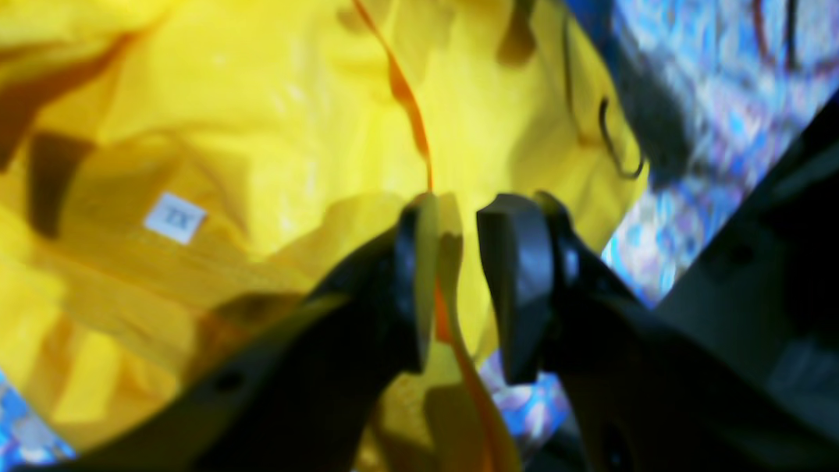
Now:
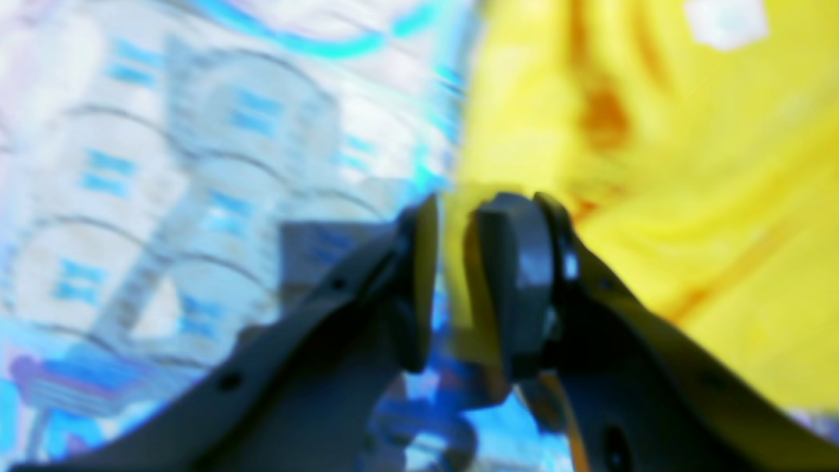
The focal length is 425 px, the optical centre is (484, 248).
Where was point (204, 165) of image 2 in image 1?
out of view
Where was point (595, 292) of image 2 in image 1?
on the gripper
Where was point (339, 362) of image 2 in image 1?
on the gripper
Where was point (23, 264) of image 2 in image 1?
out of view
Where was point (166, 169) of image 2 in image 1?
out of view
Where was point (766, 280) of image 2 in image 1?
hidden
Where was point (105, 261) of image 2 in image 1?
out of view
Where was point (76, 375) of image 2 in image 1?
out of view
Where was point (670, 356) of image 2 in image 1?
on the gripper
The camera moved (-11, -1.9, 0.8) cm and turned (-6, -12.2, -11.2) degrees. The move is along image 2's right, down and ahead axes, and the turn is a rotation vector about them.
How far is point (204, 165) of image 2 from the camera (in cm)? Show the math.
Match in image 1: out of view, so can't triangulate
Estimated depth ≈ 11.8 cm
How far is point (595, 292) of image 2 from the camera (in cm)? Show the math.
Match in image 1: it moves with the camera, so can't triangulate
Estimated depth ≈ 8.5 cm
